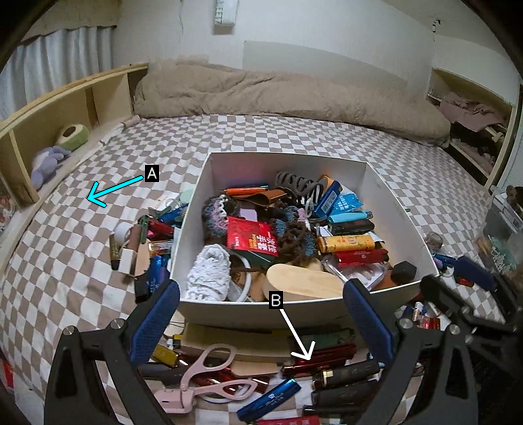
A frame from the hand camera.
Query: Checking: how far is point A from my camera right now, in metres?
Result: 0.370 meters
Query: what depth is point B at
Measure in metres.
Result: 0.196 meters
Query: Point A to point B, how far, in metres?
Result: 0.567 meters
